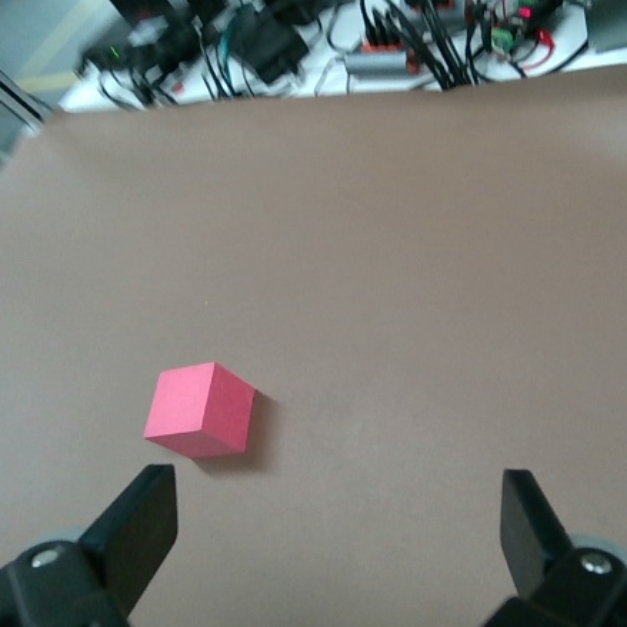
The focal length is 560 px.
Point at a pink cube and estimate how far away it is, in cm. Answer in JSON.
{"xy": [203, 404], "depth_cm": 43.3}
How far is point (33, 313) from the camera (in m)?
0.718
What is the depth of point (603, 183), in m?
0.458
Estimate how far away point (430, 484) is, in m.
0.387
